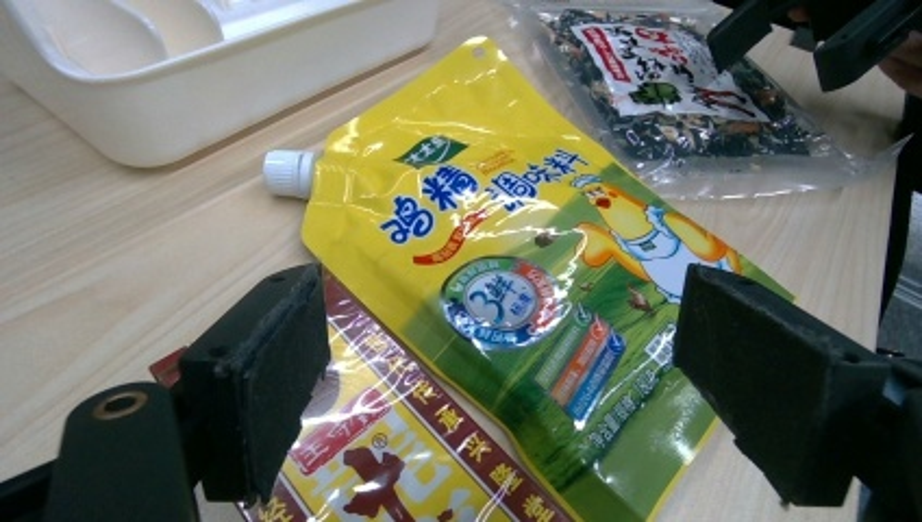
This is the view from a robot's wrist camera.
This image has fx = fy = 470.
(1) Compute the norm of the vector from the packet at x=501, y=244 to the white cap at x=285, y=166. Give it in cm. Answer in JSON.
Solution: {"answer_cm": 9.7}
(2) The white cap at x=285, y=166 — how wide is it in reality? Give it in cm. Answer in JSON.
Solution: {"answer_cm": 2.1}
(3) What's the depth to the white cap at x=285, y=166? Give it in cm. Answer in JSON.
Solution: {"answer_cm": 20.0}
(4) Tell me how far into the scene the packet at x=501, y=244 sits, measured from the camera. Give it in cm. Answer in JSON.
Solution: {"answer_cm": 18.6}
